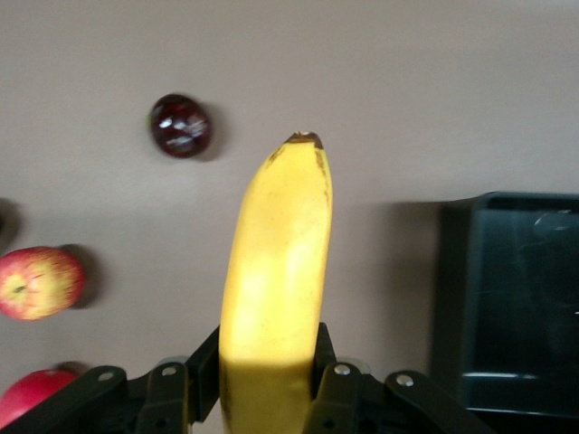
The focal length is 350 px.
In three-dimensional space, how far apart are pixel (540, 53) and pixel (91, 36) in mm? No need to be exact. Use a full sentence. The distance from pixel (540, 53) to pixel (91, 36) is 459 millimetres.
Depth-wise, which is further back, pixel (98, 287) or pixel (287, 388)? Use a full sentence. Of pixel (98, 287) and pixel (287, 388), the more remote from the camera is pixel (98, 287).
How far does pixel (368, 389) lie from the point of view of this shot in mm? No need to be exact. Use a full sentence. The depth of pixel (368, 389) is 113 millimetres.
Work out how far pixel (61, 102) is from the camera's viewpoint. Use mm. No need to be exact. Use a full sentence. Pixel (61, 102) lies at roughly 375 millimetres from the camera.
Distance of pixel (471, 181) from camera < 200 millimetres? no
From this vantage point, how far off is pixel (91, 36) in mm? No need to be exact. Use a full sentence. From the lens, pixel (91, 36) is about 368 millimetres away.
